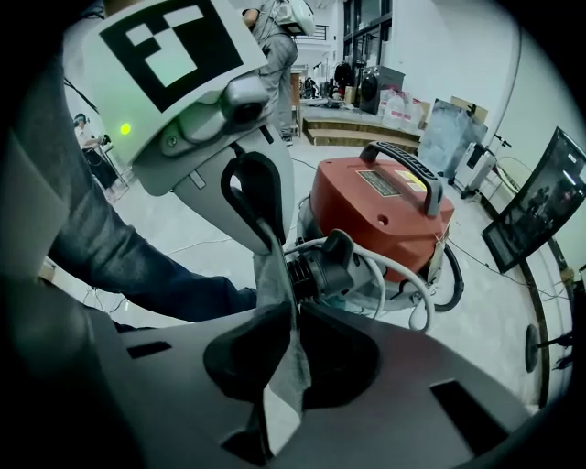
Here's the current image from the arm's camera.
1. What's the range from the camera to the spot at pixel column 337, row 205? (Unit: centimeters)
15.0
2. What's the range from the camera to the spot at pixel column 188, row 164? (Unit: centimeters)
6.6
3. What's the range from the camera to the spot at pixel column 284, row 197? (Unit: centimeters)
12.1
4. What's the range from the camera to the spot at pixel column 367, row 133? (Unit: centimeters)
143.6
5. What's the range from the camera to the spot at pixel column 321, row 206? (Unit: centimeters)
17.7
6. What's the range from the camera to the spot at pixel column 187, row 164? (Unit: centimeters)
6.6
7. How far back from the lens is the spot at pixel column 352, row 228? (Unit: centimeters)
13.9
